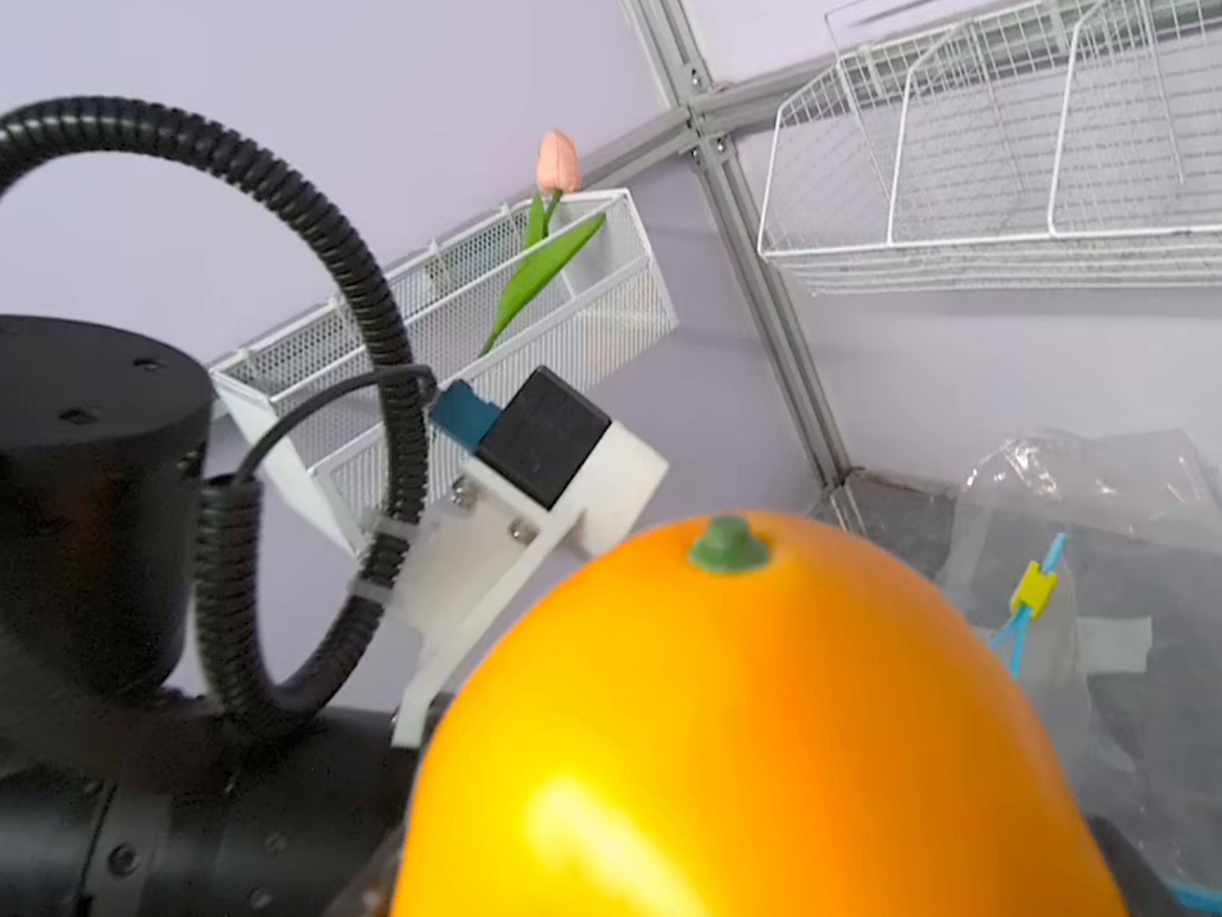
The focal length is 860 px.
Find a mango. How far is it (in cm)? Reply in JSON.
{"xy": [759, 840], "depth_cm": 6.4}
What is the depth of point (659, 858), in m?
0.064
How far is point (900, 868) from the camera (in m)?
0.065
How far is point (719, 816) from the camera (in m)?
0.065
